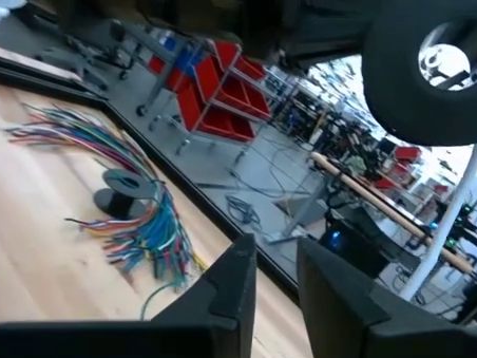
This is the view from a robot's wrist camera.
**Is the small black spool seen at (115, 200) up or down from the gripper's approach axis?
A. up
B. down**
B

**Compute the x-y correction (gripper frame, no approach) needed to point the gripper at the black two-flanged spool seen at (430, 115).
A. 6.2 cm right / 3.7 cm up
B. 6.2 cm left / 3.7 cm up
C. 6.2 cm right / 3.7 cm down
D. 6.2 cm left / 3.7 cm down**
A

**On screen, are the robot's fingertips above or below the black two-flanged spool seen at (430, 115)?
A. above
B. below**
B

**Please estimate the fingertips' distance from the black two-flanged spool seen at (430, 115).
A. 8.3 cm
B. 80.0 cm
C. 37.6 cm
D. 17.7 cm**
A

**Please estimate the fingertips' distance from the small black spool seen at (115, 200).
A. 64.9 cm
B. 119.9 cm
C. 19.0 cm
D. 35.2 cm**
D

